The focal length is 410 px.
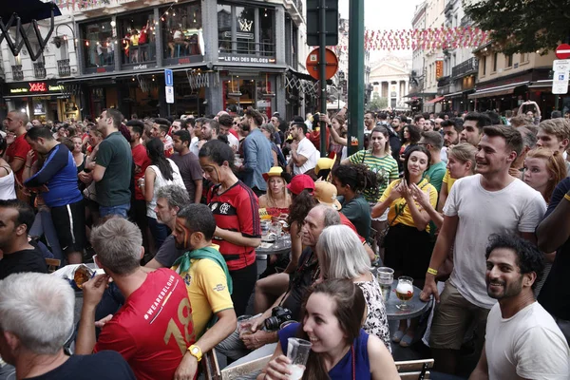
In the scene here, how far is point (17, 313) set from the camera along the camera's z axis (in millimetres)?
1622

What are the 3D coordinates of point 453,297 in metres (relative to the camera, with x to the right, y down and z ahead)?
(1.23, 0.79, 3.01)

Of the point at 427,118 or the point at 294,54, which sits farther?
the point at 294,54

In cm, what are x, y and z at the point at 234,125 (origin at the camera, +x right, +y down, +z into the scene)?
(-123, -156, 1001)

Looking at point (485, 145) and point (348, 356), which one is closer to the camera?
point (348, 356)

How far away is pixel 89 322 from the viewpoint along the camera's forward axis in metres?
2.17

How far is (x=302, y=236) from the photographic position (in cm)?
316

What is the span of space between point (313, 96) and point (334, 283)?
31088mm

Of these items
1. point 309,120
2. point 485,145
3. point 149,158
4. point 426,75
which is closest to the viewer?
point 485,145

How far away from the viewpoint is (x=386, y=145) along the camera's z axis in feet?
18.6

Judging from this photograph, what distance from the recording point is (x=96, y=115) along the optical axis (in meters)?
26.1

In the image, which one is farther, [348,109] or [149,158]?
[348,109]

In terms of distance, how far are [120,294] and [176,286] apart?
0.88 m

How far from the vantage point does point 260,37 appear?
72.3 ft

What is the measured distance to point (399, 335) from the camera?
4.05m

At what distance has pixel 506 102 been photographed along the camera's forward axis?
1178 inches

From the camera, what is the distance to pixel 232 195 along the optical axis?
3492 millimetres

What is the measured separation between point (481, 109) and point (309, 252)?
119 ft

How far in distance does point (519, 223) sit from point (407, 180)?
1.67m

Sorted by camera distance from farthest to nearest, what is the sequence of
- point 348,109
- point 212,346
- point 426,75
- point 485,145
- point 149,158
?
point 426,75 → point 348,109 → point 149,158 → point 485,145 → point 212,346

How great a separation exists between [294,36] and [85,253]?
24997mm

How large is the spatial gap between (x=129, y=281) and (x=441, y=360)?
7.85ft

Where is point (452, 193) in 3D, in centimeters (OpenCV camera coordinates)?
(126, 3, 311)
